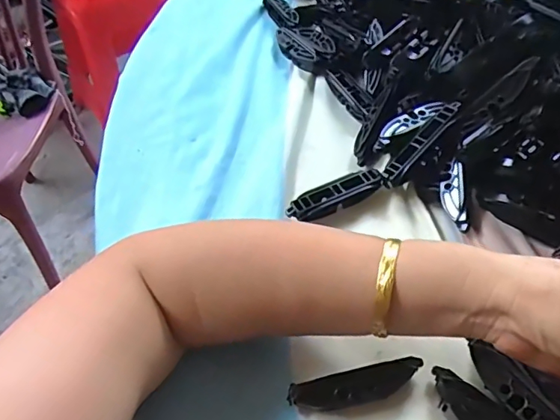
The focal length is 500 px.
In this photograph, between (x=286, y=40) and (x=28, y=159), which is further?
(x=28, y=159)

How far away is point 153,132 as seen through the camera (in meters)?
0.460

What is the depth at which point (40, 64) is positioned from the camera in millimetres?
1107

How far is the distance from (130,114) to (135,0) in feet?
3.554

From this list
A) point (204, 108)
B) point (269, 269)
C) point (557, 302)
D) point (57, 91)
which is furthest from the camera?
point (57, 91)

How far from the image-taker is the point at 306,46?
0.502m

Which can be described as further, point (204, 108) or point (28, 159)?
point (28, 159)

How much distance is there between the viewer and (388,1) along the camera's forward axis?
1.604 ft

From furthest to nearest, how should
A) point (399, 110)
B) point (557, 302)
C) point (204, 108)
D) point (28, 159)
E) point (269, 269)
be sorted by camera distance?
point (28, 159) > point (204, 108) > point (399, 110) > point (269, 269) > point (557, 302)

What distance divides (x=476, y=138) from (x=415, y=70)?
0.302 ft

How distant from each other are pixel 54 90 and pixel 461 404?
1.156m

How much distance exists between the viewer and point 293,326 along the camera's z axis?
28.1 cm

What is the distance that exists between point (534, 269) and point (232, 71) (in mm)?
368

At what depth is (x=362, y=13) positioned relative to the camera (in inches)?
19.88

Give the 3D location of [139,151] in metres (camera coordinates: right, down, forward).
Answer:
(-0.127, -0.053, 0.443)

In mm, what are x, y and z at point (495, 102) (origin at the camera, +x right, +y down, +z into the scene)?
(167, -83, 392)

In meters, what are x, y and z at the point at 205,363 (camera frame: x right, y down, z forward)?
(-0.047, 0.096, 0.309)

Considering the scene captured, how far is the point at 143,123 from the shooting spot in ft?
1.531

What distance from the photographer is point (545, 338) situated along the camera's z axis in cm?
22.5

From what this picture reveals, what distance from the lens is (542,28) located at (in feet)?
1.322

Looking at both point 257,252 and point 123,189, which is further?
point 123,189

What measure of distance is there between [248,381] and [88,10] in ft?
4.145

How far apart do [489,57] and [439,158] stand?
89mm
